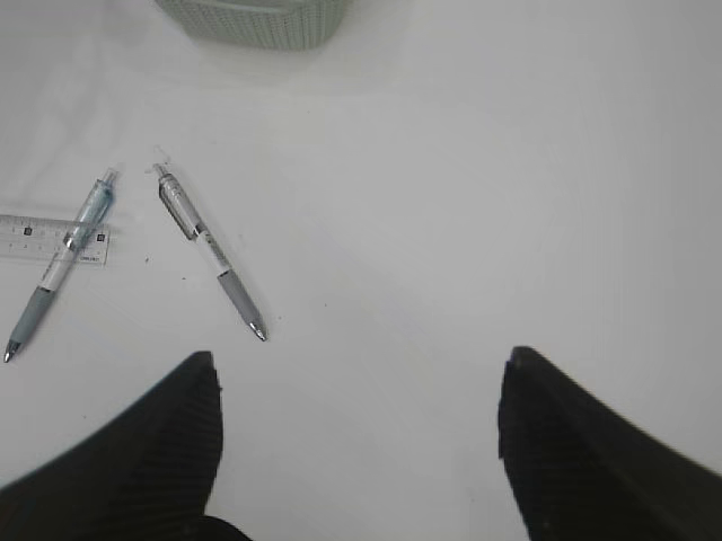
Would point (x=390, y=20) be more than 80 cm from the camera in this shot?
No

what depth is point (x=410, y=377) at
39.4 cm

How far does point (x=653, y=358) lie from the point of view of this shot?
40.1 cm

What is the Euclidean distance between point (x=572, y=96) and point (x=390, y=20)?
15.0 cm

how far away is point (x=653, y=358) from point (x=410, y=377)
17.6 cm

